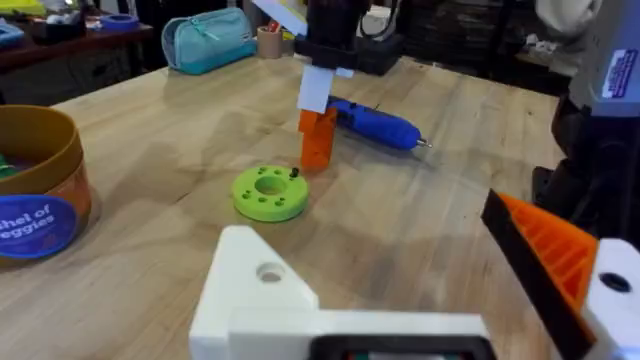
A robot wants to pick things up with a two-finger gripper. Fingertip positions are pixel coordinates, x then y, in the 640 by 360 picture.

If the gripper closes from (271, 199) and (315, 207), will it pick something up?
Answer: Yes

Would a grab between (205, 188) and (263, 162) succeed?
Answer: No

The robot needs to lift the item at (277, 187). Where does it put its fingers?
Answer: [[249, 223], [311, 194]]

